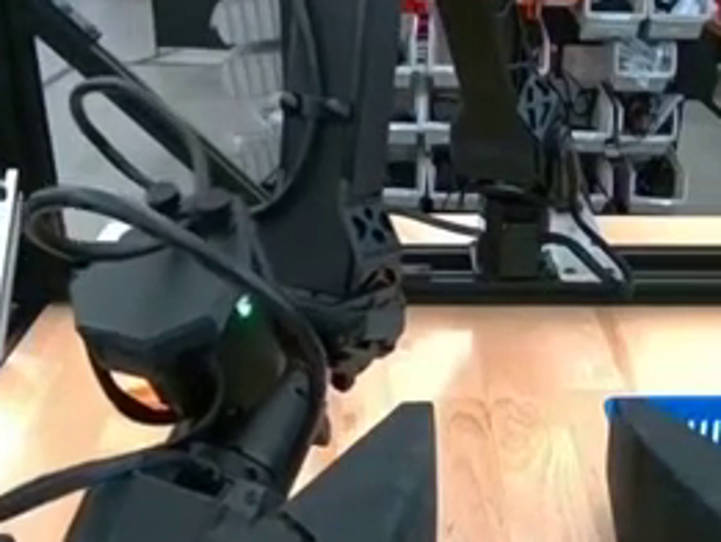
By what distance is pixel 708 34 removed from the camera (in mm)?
2221

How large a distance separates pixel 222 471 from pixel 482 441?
0.237m

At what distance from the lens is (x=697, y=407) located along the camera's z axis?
463mm

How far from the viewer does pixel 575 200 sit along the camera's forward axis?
694mm

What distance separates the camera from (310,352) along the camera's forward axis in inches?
14.02

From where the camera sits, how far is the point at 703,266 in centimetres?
71.2

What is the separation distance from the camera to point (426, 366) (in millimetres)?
611

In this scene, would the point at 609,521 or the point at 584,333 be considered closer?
the point at 609,521

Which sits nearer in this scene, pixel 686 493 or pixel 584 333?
pixel 686 493

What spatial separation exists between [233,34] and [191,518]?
8.320 ft

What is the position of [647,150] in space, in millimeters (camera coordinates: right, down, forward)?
(748, -311, 2264)

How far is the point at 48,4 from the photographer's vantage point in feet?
1.993

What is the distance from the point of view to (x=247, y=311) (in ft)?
1.089

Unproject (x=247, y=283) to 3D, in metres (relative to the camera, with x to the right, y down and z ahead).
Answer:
(-0.040, 0.005, 0.331)

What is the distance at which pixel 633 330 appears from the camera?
652mm

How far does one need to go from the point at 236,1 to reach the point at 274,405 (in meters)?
2.448

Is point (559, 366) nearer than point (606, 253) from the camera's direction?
Yes

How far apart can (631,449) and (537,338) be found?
561mm

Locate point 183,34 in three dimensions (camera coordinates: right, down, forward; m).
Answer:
(-0.858, -1.162, 4.491)

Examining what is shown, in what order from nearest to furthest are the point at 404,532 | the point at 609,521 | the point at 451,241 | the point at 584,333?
the point at 404,532 → the point at 609,521 → the point at 584,333 → the point at 451,241

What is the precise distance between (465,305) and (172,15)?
4103 mm

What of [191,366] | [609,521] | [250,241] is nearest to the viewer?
[191,366]

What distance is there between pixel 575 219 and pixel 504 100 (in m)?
0.149
